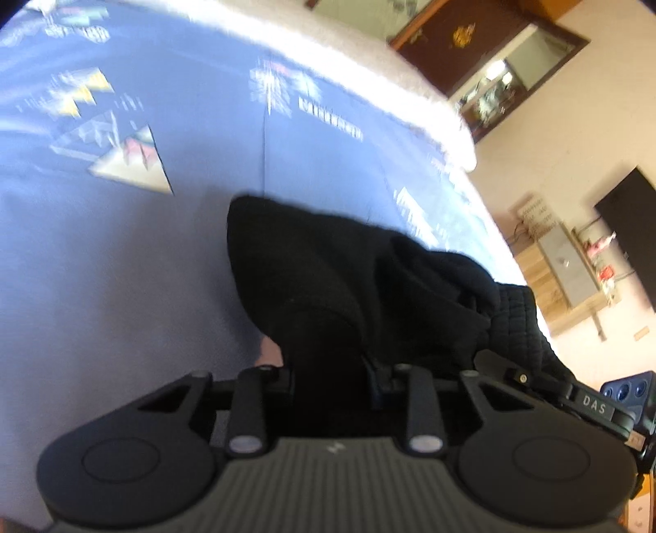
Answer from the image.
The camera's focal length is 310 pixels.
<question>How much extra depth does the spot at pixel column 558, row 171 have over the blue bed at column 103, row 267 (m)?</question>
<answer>1.2 metres</answer>
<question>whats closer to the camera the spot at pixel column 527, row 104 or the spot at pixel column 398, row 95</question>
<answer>The spot at pixel column 398, row 95</answer>
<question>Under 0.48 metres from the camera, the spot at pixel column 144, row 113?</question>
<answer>Yes</answer>
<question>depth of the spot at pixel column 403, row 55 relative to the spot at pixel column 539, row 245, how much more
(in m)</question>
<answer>0.6 metres</answer>
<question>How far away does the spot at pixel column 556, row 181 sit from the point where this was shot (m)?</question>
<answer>1.4 metres</answer>
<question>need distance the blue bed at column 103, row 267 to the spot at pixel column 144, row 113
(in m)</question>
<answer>0.2 metres</answer>
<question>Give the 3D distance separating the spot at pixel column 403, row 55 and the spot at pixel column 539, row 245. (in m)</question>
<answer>1.7 metres</answer>
